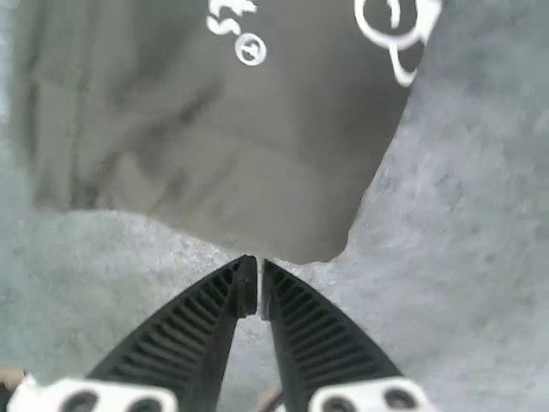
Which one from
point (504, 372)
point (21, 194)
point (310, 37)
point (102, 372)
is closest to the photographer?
point (102, 372)

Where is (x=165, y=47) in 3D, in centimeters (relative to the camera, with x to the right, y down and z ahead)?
(-5.5, -7.5, 18.3)

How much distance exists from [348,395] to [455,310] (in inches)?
7.14

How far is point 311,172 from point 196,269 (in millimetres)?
90

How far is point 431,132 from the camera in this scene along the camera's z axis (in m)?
0.19

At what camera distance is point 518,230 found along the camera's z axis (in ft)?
0.69

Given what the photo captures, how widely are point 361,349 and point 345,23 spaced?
5.66 inches

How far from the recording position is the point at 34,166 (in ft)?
0.68

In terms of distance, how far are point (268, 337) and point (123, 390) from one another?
0.18 meters

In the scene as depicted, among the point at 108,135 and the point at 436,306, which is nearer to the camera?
the point at 108,135

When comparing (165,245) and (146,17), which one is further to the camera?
(165,245)

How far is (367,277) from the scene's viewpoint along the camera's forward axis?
224mm

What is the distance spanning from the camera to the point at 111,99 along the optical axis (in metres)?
0.19

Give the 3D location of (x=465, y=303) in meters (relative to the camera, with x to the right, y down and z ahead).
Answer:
(0.107, 0.057, 0.228)

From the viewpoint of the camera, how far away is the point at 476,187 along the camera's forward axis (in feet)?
0.67

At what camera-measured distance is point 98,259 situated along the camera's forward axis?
0.749 feet

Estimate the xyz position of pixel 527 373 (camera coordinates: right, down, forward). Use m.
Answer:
(0.157, 0.107, 0.247)

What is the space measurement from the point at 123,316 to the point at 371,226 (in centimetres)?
16.2

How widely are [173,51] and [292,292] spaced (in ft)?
0.43

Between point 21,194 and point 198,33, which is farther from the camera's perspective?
point 21,194

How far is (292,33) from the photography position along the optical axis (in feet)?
0.58

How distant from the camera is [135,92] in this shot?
191mm

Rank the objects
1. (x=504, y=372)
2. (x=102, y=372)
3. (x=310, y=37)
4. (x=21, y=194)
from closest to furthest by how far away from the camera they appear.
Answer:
1. (x=102, y=372)
2. (x=310, y=37)
3. (x=21, y=194)
4. (x=504, y=372)
